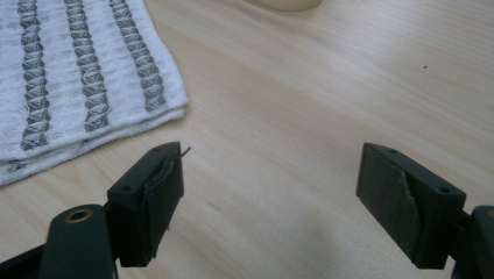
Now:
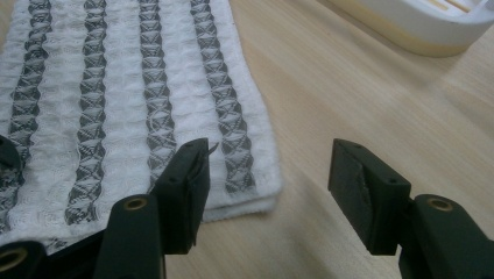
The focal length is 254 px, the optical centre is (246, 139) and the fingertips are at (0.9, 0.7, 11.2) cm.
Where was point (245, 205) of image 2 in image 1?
[161, 116]
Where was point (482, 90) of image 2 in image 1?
[331, 26]
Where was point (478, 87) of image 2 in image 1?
[326, 25]
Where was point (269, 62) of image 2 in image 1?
[175, 30]
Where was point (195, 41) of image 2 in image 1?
[115, 23]
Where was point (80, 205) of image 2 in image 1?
[33, 136]
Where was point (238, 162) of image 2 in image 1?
[154, 93]
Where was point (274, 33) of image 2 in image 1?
[177, 11]
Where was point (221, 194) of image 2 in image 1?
[142, 113]
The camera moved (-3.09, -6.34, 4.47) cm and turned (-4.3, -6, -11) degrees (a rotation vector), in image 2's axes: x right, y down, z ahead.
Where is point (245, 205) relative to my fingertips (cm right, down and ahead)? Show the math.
Same point in image 1: (161, 116)
Lens distortion: small
Corrected for the turn = (161, 116) rotated by (4.3, 6, 11) degrees = (196, 85)
Disparity in y = 85 − 205 = -120 px
Pixels from centre = 85 − 139 = -54 px
Depth = (focal length × move down − pixels from centre × move ahead) ÷ disparity = (254 × (-6.34) − (-54) × 4.47) ÷ (-120) = (-1610.36 − (-241.38)) ÷ (-120) = -1368.98 ÷ (-120) = 11.4 cm
Right of the camera = (x − centre x) × depth ÷ focal length = (245 − 246) × 11.4 ÷ 254 = 0.0 cm
Down from the camera = (y − centre y) × depth ÷ focal length = (205 − 139) × 11.4 ÷ 254 = 3.0 cm
From the fingertips = (right, down, depth) − fingertips = (0.0, 3.0, 11.4) − (0.9, 0.7, 11.2) = (-0.9, 2.3, 0.2) cm
Would closing now pinch that exact spot? no
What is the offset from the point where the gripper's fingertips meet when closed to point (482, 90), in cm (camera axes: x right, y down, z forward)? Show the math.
Same point in image 1: (331, 26)
Lens distortion: small
Corrected for the turn = (331, 26) rotated by (4.3, 6, 11) degrees = (389, 19)
Disparity in x = 389 − 482 = -93 px
Pixels from centre = 389 − 246 = 143 px
Depth = (focal length × move right − pixels from centre × move ahead) ÷ disparity = (254 × (-3.09) − 143 × 4.47) ÷ (-93) = (-784.86 − 639.21) ÷ (-93) = -1424.07 ÷ (-93) = 15.3 cm
Right of the camera ≈ 14.4 cm
Down from the camera ≈ -3.0 cm
From the fingertips = (right, down, depth) − fingertips = (14.4, -3.0, 15.3) − (0.9, 0.7, 11.2) = (13.5, -3.7, 4.1) cm
Would closing now pinch that exact spot? no
